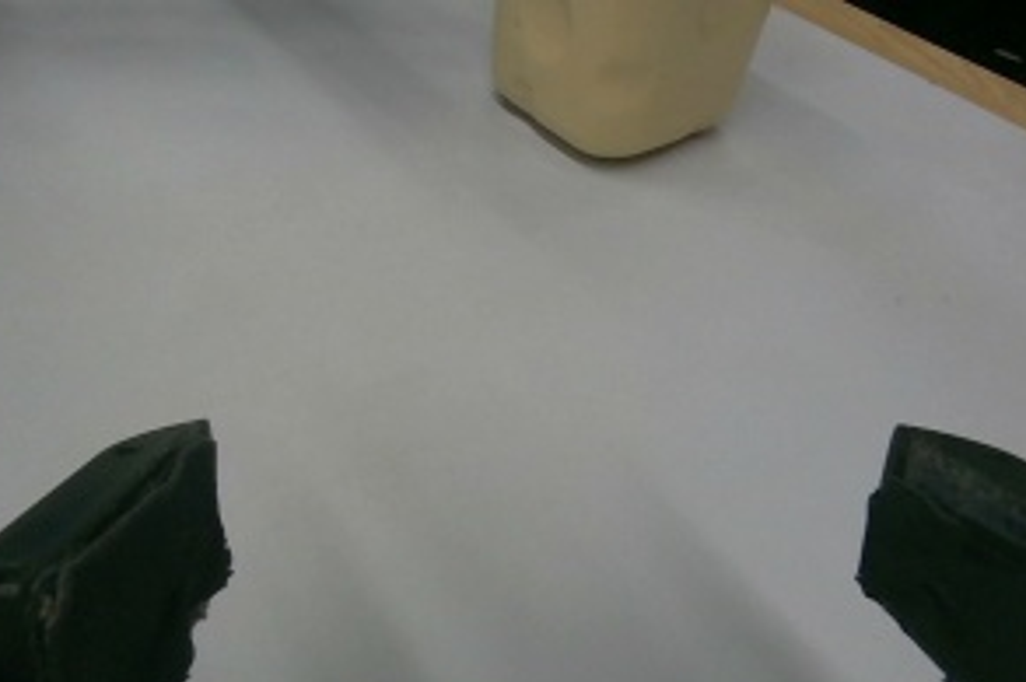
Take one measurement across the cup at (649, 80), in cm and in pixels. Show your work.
Physical size ≈ 9.8 cm
Edge pixels: (495, 80), (744, 80)
Size in pixels = 744 − 495 = 249 px
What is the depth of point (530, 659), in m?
0.168
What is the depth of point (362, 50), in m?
0.344
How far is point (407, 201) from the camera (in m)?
0.274
